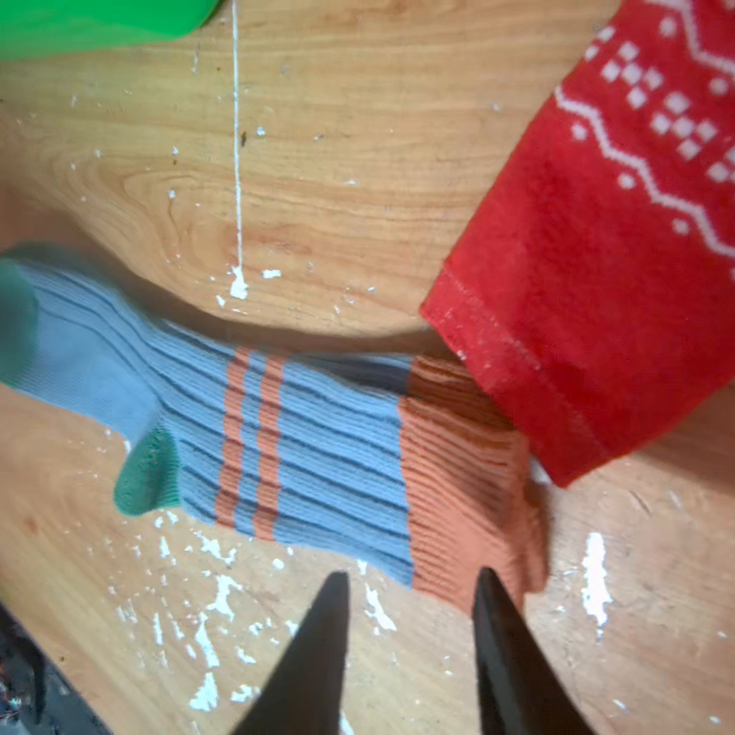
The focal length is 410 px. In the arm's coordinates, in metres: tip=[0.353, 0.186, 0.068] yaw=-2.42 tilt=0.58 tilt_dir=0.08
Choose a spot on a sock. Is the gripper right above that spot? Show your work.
Sock: at (358, 455)
Where the gripper would land: (472, 519)
Gap right in the picture ≈ -0.045 m
Gap up in the picture ≈ 0.011 m
Picture right, in the arm's axes = (cos(yaw), sin(yaw)) = (cos(-2.42), sin(-2.42)) = (-0.751, -0.661)
Picture up, in the arm's axes = (-sin(yaw), cos(yaw)) = (0.661, -0.751)
Move = gap right × picture right + gap up × picture up = -0.045 × (-0.751, -0.661) + 0.011 × (0.661, -0.751) = (0.041, 0.021) m
Target = tip + move = (0.353, 0.186) + (0.041, 0.021) = (0.394, 0.207) m
Distance to move = √(0.041² + 0.021²) = 0.046 m
Lined up (within 0.02 m)? 0.046 ≥ 0.02, so no
